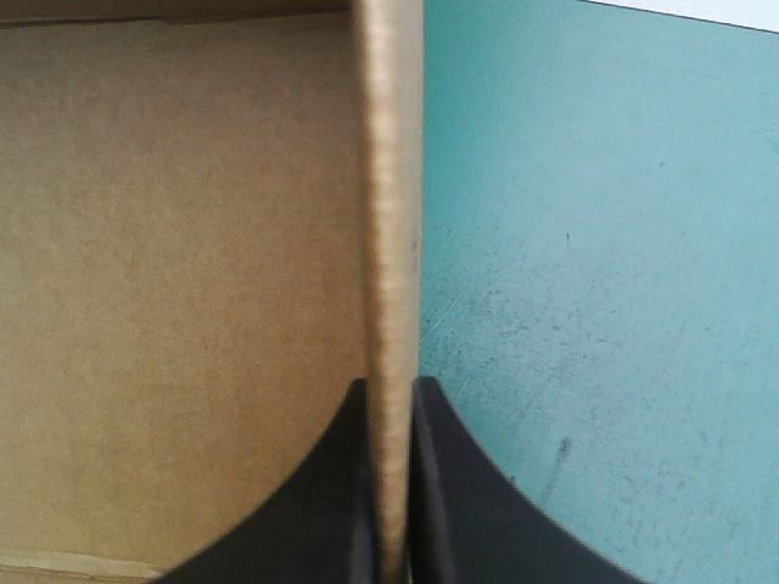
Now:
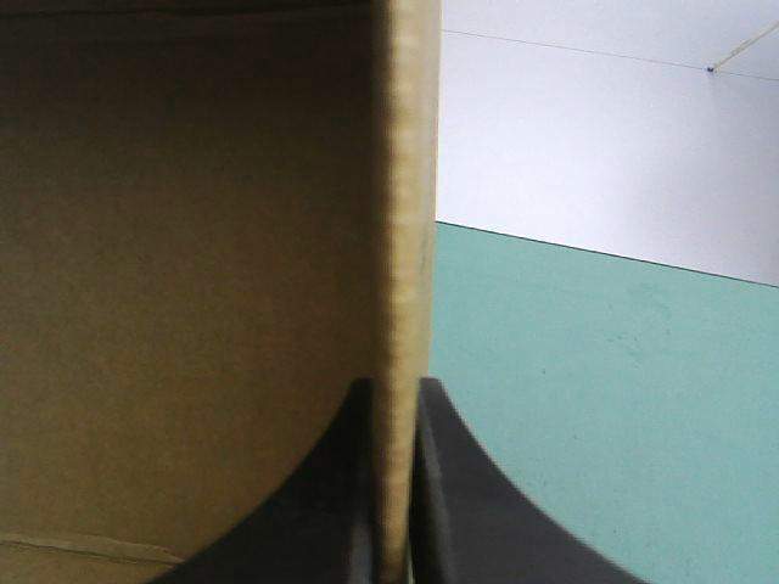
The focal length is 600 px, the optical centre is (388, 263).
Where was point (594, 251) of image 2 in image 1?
[751, 27]
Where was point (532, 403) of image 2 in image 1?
[636, 195]
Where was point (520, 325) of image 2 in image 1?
[640, 113]
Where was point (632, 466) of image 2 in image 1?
[742, 265]
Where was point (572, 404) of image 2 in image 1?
[685, 199]
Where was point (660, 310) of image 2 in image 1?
out of view
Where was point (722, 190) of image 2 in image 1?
out of view
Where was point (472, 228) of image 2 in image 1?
[605, 4]
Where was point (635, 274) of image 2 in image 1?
out of view
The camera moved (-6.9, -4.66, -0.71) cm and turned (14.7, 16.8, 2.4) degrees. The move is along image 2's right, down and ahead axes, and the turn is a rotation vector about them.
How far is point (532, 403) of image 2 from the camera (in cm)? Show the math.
Match in image 1: (636, 195)
Lens distortion: small
Corrected for the turn = (636, 195) rotated by (-14.7, -16.8, -2.4) degrees = (447, 344)
Disparity in x = 447 - 532 = -85 px
Pixels from centre = 447 - 388 = 59 px
Depth = (focal length * move right - pixels from centre * move ahead) / disparity = (600 * (-6.9) - 59 * (-0.71)) / (-85) = (-4140 - (-41.89)) / (-85) = -4098.11 / (-85) = 48.2 cm
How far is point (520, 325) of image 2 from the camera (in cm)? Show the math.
Match in image 1: (640, 113)
Lens distortion: small
Corrected for the turn = (640, 113) rotated by (-14.7, -16.8, -2.4) degrees = (443, 270)
Disparity in x = 443 - 520 = -77 px
Pixels from centre = 443 - 388 = 55 px
Depth = (focal length * move right - pixels from centre * move ahead) / disparity = (600 * (-6.9) - 55 * (-0.71)) / (-77) = (-4140 - (-39.05)) / (-77) = -4100.95 / (-77) = 53.3 cm
